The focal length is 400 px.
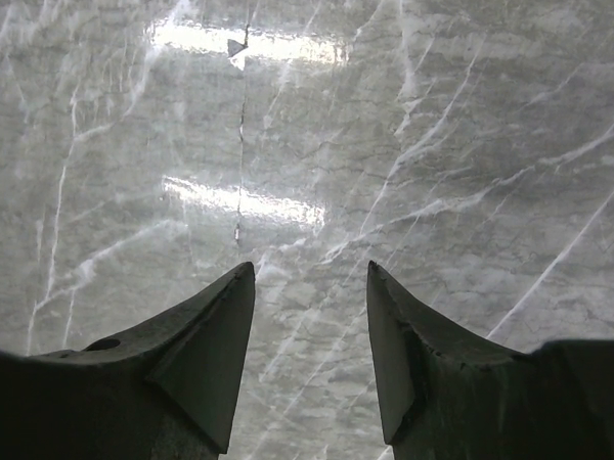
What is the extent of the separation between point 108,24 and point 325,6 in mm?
125

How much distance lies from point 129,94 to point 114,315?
0.533 feet

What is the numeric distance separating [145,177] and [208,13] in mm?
106

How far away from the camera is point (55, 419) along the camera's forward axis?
4.8 cm

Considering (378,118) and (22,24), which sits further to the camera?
(22,24)

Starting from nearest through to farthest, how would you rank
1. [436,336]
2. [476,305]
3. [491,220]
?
[436,336] → [491,220] → [476,305]

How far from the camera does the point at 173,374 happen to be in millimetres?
73

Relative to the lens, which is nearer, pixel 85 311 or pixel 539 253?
pixel 539 253

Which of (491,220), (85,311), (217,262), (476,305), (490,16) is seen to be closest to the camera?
(490,16)

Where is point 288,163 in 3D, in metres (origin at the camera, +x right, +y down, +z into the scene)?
(-0.011, -0.039, 0.235)

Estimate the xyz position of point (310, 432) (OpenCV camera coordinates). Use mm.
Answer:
(3, 154, 306)

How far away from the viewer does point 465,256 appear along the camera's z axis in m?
0.23

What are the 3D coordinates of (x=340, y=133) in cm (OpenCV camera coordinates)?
(1.9, -5.4, 22.3)

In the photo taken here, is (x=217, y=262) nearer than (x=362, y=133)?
No

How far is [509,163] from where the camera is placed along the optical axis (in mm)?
209

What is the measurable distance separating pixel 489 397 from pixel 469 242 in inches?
7.78

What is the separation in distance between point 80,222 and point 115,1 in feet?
0.47

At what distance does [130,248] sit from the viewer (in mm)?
280

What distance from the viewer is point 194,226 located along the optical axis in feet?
0.86

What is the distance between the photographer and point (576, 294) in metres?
0.23

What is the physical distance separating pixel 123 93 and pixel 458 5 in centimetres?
19.3

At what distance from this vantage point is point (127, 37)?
0.23m

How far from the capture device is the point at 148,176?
0.845ft
